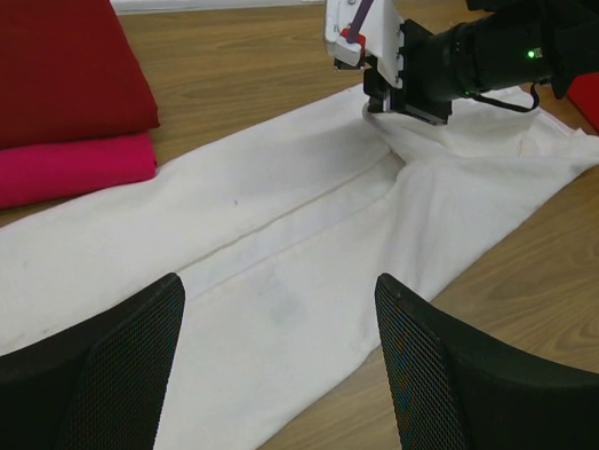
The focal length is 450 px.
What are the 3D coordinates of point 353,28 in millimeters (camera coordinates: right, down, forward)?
(38, -138, 313)

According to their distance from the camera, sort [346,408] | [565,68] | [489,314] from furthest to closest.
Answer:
[489,314]
[346,408]
[565,68]

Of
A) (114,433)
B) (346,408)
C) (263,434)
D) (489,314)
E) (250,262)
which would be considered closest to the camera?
(114,433)

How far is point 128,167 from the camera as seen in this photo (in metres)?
0.397

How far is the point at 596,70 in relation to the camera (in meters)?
0.286

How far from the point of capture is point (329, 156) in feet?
1.567

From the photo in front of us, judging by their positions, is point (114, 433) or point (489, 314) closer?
point (114, 433)

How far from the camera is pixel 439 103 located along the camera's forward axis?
0.403 metres

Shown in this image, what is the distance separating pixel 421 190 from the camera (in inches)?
18.71

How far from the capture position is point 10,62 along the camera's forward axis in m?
0.392

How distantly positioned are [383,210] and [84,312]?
289mm

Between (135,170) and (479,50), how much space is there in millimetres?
300

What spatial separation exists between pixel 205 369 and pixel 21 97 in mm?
278

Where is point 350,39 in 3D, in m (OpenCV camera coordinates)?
(0.036, -0.132, 0.318)

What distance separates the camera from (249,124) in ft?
1.588

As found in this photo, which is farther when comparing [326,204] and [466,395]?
[326,204]

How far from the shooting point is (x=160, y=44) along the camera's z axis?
1.699ft

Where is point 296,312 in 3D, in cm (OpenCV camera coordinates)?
(-0.2, 7.4, 38.2)

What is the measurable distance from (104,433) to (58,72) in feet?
1.313

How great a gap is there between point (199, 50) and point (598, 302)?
1.704ft

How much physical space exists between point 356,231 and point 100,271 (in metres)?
0.232

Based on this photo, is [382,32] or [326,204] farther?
[326,204]

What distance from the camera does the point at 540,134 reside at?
1.877 ft
